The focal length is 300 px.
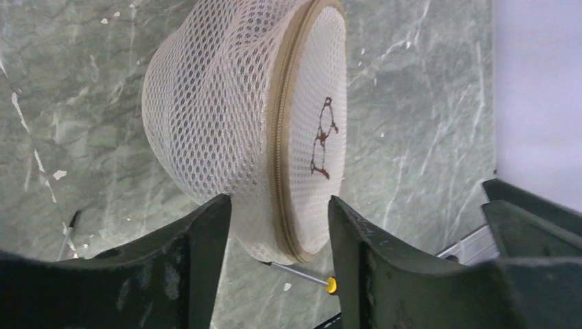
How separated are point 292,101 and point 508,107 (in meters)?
0.55

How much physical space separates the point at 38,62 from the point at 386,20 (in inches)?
13.58

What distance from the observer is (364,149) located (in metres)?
0.36

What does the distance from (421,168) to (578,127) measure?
10.25 inches

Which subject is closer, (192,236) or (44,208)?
(192,236)

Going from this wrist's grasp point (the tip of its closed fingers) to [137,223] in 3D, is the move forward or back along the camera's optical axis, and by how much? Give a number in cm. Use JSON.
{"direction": "forward", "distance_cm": 10.3}

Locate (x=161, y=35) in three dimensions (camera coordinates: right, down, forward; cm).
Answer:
(-10.6, -10.8, 24.2)

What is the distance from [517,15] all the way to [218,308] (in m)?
0.61

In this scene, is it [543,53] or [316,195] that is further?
[543,53]

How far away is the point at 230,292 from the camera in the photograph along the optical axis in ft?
0.99

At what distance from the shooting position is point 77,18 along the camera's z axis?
0.706 feet

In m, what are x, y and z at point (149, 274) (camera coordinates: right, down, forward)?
(-0.031, 0.024, 0.065)

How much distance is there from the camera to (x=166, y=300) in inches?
2.91

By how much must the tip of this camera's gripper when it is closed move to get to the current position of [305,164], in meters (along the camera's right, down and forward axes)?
(0.015, -0.018, 0.024)

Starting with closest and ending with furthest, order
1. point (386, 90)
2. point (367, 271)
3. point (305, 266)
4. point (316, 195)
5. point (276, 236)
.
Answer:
point (367, 271)
point (276, 236)
point (316, 195)
point (305, 266)
point (386, 90)

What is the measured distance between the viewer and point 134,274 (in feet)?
0.19

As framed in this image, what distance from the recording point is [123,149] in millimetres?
240

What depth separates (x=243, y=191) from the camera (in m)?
0.14

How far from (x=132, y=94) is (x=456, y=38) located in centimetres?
42.9

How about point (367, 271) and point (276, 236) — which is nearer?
point (367, 271)

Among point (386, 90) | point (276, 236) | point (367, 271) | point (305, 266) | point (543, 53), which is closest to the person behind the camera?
point (367, 271)

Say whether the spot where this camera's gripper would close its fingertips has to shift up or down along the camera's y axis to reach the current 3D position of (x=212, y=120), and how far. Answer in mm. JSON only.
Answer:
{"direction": "up", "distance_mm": 40}

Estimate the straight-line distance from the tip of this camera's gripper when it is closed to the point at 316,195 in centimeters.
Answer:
4.8

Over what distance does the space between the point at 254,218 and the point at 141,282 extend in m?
0.09

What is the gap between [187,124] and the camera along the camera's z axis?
154 mm

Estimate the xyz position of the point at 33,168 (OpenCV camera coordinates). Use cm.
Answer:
(-18.8, 0.1, 21.4)

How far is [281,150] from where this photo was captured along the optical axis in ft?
0.42
